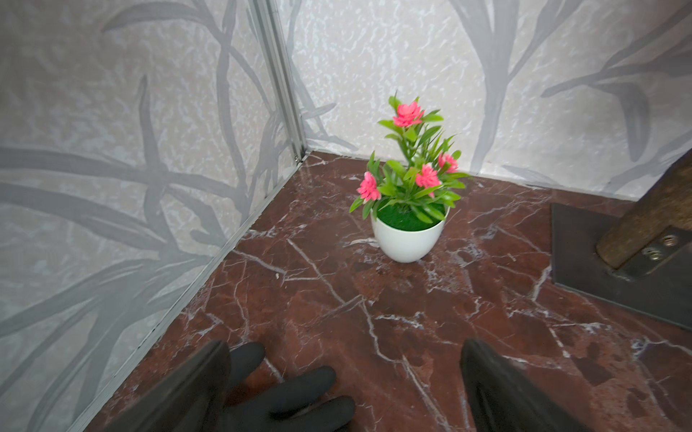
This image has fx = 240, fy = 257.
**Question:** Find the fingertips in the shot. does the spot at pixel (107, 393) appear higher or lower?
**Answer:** The spot at pixel (107, 393) is lower in the shot.

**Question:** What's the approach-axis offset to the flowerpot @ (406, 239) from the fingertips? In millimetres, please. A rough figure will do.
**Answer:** Roughly 173 mm ahead of the tips.

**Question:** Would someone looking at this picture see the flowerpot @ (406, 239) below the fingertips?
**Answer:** No.

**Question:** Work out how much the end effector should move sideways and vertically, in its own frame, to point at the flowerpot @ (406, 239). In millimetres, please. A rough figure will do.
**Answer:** To center the flowerpot @ (406, 239) on the tool axis, the gripper moves 72 mm to the right and 61 mm down.

